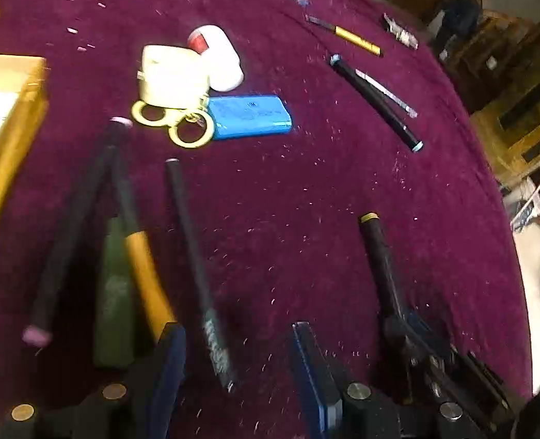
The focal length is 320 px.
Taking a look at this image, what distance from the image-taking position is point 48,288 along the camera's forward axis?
0.125 metres

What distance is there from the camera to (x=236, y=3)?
1.124ft

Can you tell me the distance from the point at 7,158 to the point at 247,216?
15.3 centimetres

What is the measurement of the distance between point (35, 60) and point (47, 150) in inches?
2.46

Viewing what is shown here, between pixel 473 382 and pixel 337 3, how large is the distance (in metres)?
0.620

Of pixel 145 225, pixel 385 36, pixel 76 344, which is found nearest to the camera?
pixel 76 344

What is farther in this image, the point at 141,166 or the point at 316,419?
the point at 141,166

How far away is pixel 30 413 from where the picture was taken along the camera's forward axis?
0.052 metres

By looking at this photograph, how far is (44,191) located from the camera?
0.154 m

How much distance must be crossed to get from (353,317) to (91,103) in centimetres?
24.0

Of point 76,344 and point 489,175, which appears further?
point 489,175

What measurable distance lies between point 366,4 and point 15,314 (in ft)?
2.578

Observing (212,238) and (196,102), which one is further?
(196,102)

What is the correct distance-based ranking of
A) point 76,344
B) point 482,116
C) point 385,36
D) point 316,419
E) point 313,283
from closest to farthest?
point 316,419 < point 76,344 < point 313,283 < point 385,36 < point 482,116

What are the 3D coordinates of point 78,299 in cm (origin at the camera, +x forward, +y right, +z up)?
(13.8, -9.8, -4.0)

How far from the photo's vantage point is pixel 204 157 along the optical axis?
211mm

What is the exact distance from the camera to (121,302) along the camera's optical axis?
139 mm

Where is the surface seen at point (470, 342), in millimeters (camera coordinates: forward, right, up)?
(247, 198, -112)

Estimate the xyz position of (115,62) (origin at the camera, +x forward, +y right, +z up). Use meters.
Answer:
(0.221, -0.124, 0.135)

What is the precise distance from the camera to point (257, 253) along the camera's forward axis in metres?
0.195

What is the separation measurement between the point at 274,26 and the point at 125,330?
37.0 cm

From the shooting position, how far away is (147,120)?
7.95 inches

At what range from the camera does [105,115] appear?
19.4 cm
